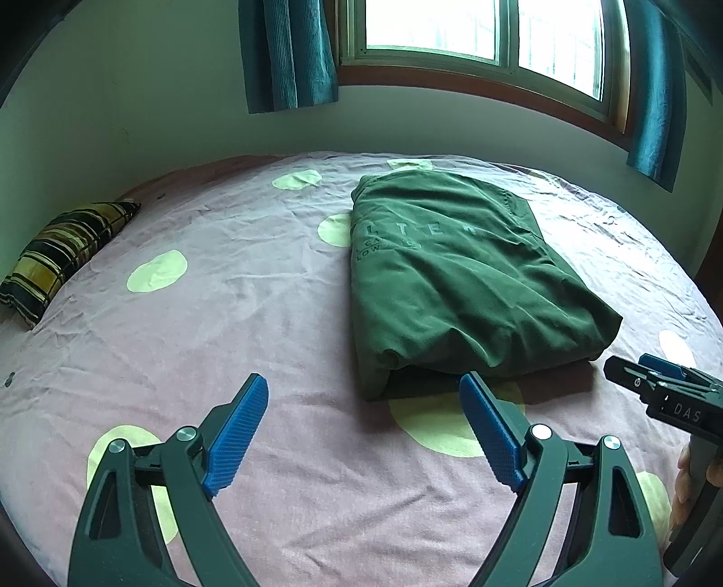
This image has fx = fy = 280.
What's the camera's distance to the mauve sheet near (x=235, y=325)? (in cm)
Approx. 24.8 cm.
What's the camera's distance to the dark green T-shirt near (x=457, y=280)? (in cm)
Approx. 20.3 cm.
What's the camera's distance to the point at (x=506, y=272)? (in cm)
Approx. 23.4 cm.
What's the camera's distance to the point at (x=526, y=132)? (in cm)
Approx. 66.2 cm.
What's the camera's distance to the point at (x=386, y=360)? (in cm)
Approx. 16.4 cm.
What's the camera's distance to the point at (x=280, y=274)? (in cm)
Approx. 30.9 cm.
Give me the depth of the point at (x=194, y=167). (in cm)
Approx. 64.1 cm.
